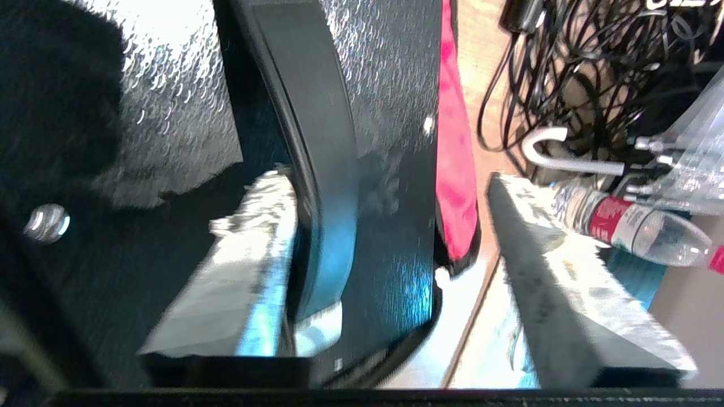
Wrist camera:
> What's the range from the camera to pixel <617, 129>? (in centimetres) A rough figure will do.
66
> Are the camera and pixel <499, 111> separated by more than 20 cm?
yes
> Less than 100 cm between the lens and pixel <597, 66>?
yes
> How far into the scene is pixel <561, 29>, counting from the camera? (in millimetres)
488
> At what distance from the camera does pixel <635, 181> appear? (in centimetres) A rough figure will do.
45
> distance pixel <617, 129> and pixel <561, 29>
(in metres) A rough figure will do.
0.29
